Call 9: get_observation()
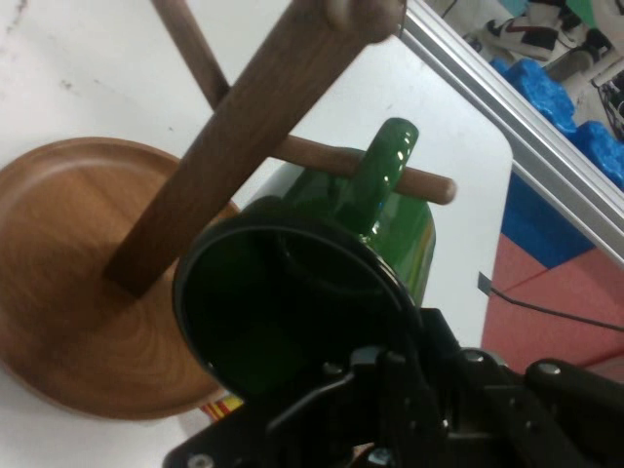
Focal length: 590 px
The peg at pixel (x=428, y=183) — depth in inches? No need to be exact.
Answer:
8 inches.
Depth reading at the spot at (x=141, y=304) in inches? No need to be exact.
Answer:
12 inches.
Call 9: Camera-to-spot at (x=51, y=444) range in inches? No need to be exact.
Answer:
10 inches.
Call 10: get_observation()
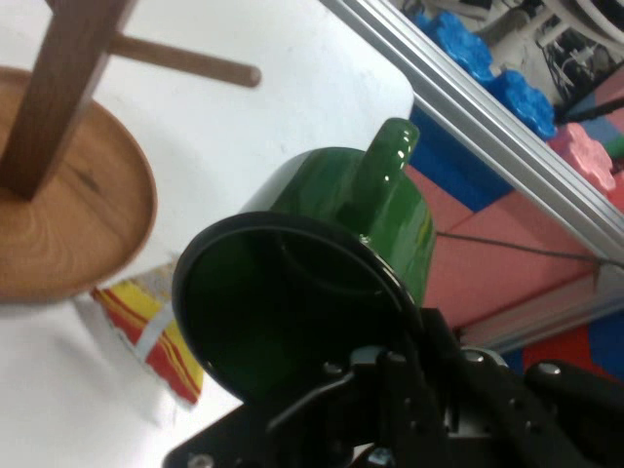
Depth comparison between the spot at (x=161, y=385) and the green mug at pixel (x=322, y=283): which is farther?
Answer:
The spot at (x=161, y=385).
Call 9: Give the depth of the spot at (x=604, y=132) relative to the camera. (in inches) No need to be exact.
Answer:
38 inches.
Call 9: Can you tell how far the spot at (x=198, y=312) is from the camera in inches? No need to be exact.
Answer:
8 inches.
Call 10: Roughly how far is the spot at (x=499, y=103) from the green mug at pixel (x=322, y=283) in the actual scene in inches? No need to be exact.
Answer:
30 inches.
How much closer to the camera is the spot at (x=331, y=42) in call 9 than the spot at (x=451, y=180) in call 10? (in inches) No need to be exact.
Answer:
34 inches.
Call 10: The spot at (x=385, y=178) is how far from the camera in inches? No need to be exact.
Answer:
7 inches.
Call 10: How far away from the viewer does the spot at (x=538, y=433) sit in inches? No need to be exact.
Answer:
4 inches.
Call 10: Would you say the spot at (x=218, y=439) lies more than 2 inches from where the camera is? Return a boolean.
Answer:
True
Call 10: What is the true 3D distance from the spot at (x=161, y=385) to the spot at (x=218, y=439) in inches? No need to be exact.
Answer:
10 inches.
